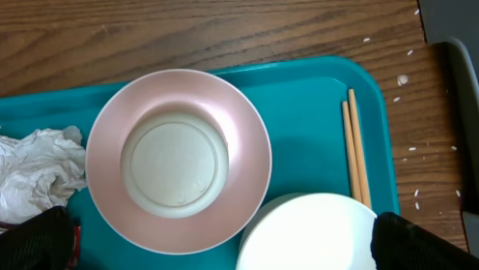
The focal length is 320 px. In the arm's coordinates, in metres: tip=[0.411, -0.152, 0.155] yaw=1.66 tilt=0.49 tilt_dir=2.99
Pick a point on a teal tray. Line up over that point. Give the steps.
Teal tray: at (295, 89)
Going straight down, the gripper lands at: (205, 179)
Error right in the picture ≈ 0.078 m
Error up in the picture ≈ 0.057 m
Picture right, in the arm's axes = (cos(yaw), sin(yaw)) = (cos(1.66), sin(1.66)) = (-0.089, 0.996)
Picture up, in the arm's axes = (-sin(yaw), cos(yaw)) = (-0.996, -0.089)
Move = error right × picture right + error up × picture up = 0.078 × (-0.089, 0.996) + 0.057 × (-0.996, -0.089) = (-0.064, 0.073) m
Goal = tip + move = (0.411, -0.152) + (-0.064, 0.073) = (0.347, -0.079) m
Length of the move = √((-0.064)² + 0.073²) = 0.097 m
Lined up before moving (within 0.02 m)? 0.097 ≥ 0.02, so no
